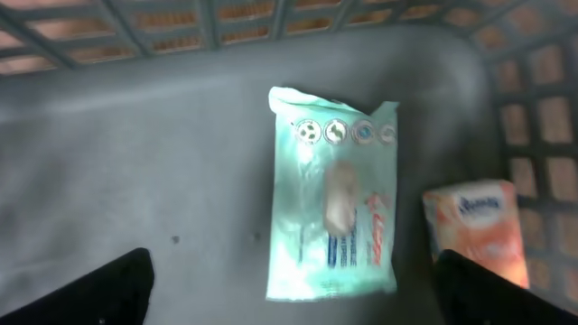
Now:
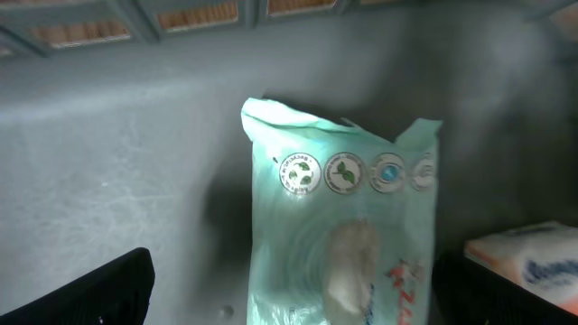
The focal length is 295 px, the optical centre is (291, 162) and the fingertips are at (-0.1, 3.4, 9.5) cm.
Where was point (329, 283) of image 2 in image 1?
[326, 207]
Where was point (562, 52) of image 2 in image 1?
[482, 60]
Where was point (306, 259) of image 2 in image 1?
[312, 189]
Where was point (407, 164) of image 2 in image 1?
[376, 127]
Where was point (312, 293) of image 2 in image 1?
[315, 214]
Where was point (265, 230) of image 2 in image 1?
[287, 169]
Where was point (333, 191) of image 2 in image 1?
[328, 143]
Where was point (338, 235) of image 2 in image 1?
[331, 171]
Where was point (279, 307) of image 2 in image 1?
[294, 225]
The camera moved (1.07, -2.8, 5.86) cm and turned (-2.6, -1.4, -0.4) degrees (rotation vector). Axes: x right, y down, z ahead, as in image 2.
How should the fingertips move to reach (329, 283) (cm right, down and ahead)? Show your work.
Same point in image 1: (326, 207)
Lens distortion: small
Without the rotation = (326, 207) rotated by (2.6, 1.4, 0.4) degrees = (333, 194)
Shift in y = 194 - 283 = -89 px
Pixels from centre = 194 - 162 = 32 px
Depth = (focal length * move down - pixels from centre * move ahead) / shift = (295 * (-2.8) - 32 * 5.86) / (-89) = (-826 - 187.52) / (-89) = -1013.52 / (-89) = 11.4 cm
Right of the camera = (x - centre x) * depth / focal length = (329 - 291) * 11.4 / 295 = 1.5 cm
Down from the camera = (y - centre y) * depth / focal length = (283 - 162) * 11.4 / 295 = 4.7 cm
From the fingertips = (right, down, depth) - fingertips = (1.5, 4.7, 11.4) - (-0.1, 3.4, 9.5) = (1.6, 1.3, 1.9) cm
If I closed now, would that point be between the fingertips? no
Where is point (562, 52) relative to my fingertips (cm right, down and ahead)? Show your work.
Same point in image 1: (482, 60)
Lens distortion: small
Without the rotation = (482, 60) rotated by (2.6, 1.4, 0.4) degrees = (497, 44)
Shift in x = 497 - 562 = -65 px
Pixels from centre = 497 - 291 = 206 px
Depth = (focal length * move right - pixels from centre * move ahead) / shift = (295 * 1.07 - 206 * 5.86) / (-65) = (315.65 - 1207.16) / (-65) = -891.51 / (-65) = 13.7 cm
Right of the camera: about 12.8 cm
Down from the camera: about -5.2 cm
From the fingertips = (right, down, depth) - fingertips = (12.8, -5.2, 13.7) - (-0.1, 3.4, 9.5) = (12.9, -8.6, 4.2) cm
If I closed now, would that point be between the fingertips? no
